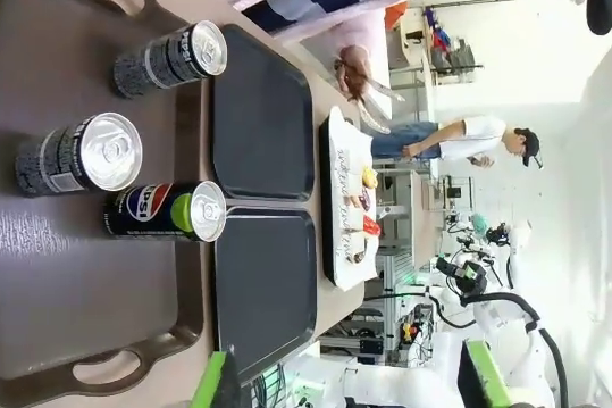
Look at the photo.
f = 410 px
<question>Can you estimate how wide the Pepsi can at pixel <156, 210> actually is?
A) 3.3 inches
B) 1.8 inches</question>
<answer>B</answer>
<question>What depth would a depth sensor at the camera report for the Pepsi can at pixel <156, 210>?
A) 3.7 inches
B) 6.9 inches
C) 12.8 inches
D) 23.9 inches</question>
<answer>C</answer>
